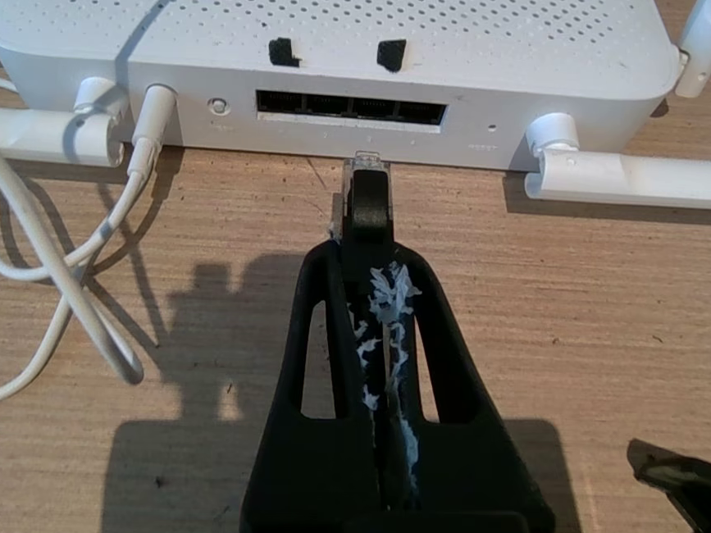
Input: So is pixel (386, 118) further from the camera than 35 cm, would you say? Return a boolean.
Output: false
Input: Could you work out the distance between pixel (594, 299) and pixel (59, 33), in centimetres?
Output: 17 cm
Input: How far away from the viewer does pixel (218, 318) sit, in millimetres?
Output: 144 mm
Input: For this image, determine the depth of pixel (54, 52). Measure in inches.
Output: 5 in
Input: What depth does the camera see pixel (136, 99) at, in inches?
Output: 6 in
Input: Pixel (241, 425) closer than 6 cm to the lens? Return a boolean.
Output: false
